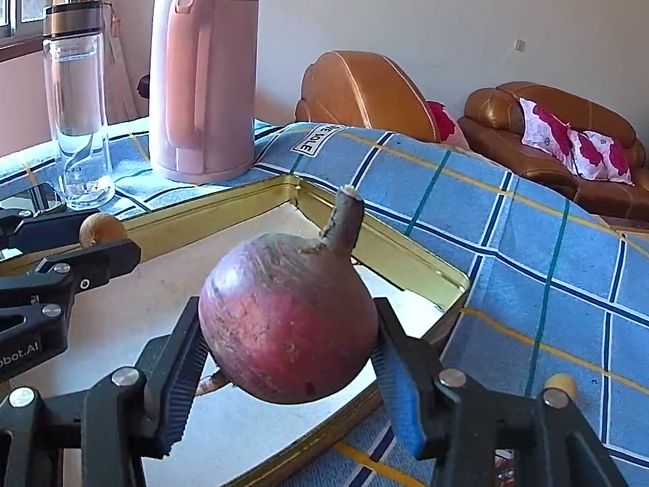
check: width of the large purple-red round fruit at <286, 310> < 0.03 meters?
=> no
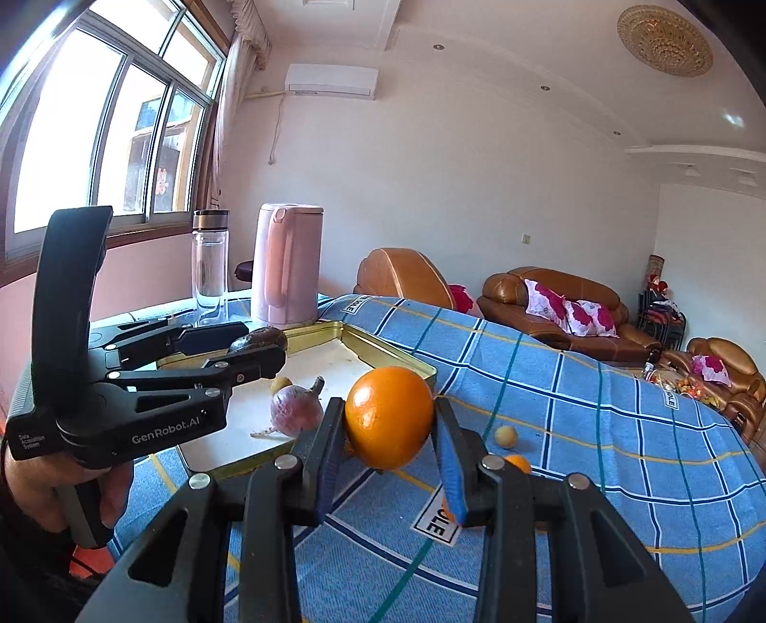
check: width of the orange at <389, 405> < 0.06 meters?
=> yes
